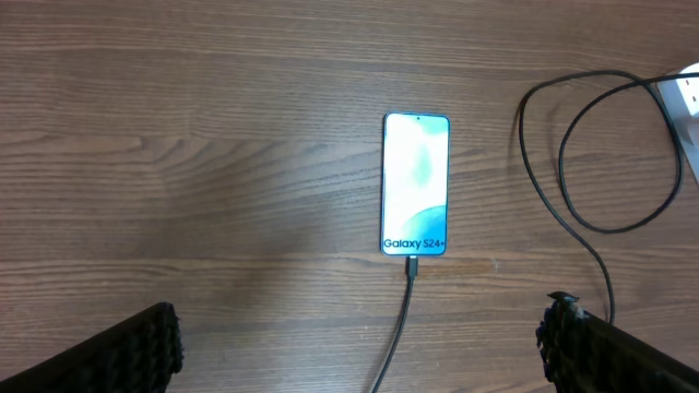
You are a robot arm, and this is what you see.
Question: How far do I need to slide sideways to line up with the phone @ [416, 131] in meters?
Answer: 0.07 m right.

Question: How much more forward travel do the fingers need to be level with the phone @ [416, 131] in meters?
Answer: Roughly 0.32 m.

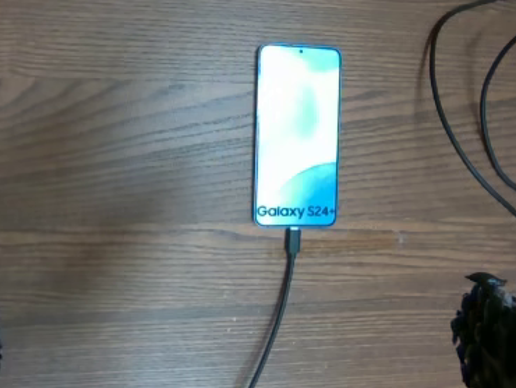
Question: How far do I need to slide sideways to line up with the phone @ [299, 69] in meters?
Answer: 0.07 m right.

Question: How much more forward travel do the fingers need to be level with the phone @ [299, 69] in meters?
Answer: Roughly 0.32 m.

